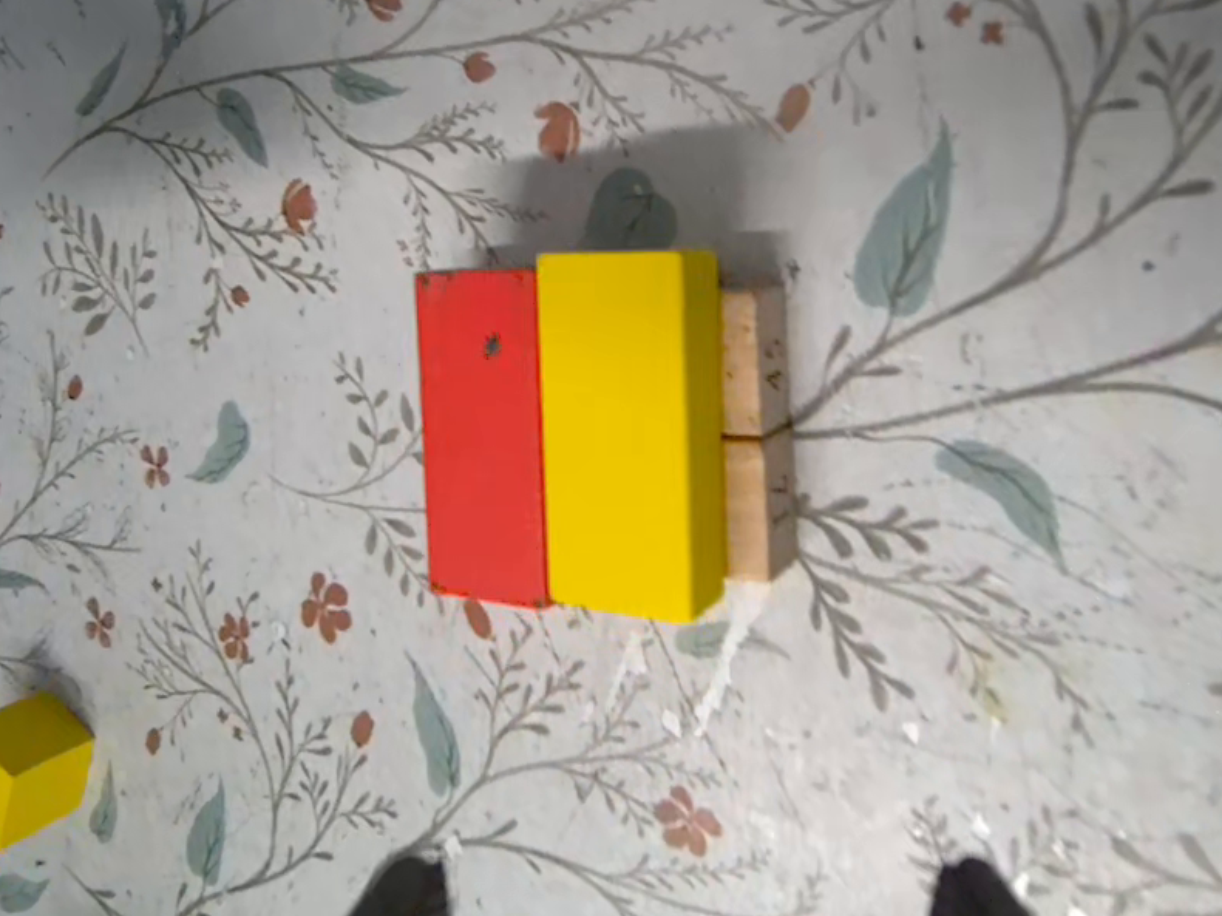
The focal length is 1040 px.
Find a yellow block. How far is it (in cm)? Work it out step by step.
Pixel: (624, 309)
Edge pixels: (626, 254), (637, 617)
Apparent size = sqrt((637 - 626)^2 + (617 - 254)^2) = 363 px
Real size ≈ 6.0 cm
Depth = focal length * real size / apparent size = 1040 * 6.0 / 363 = 17.2 cm
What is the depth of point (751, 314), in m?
0.185
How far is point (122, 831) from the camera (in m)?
0.307
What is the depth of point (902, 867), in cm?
19.5
